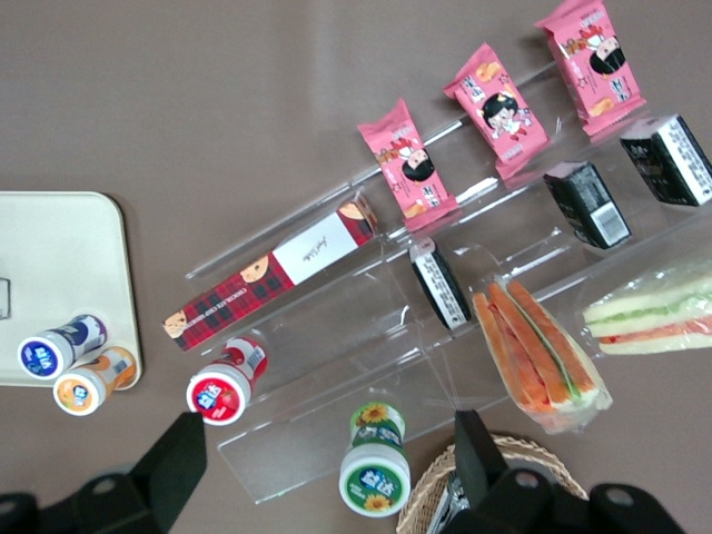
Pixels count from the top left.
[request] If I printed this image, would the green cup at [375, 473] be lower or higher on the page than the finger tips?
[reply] lower
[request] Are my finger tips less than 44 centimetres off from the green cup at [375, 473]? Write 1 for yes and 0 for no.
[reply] 1
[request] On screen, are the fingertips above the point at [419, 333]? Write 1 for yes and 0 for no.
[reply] 0
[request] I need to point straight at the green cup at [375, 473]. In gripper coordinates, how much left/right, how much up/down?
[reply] 2.0 centimetres to the right; 12.2 centimetres down
